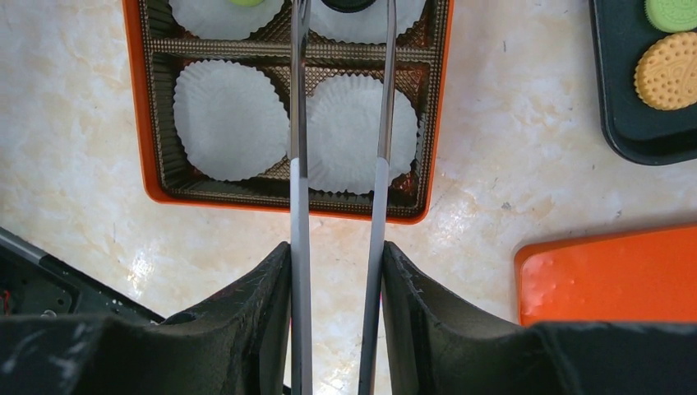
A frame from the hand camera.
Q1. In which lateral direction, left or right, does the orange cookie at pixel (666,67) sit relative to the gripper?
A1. right

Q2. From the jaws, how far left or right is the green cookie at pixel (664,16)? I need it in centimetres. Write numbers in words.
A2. right: twenty-one centimetres

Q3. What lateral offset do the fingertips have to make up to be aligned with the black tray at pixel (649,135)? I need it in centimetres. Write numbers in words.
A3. right: twenty-two centimetres

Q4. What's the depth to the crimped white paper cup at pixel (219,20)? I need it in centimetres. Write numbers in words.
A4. twenty-six centimetres

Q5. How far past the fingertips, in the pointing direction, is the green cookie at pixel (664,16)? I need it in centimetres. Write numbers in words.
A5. sixteen centimetres

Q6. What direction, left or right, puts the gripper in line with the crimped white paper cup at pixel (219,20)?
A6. left

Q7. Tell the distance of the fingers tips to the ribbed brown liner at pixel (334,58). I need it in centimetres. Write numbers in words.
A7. fourteen centimetres

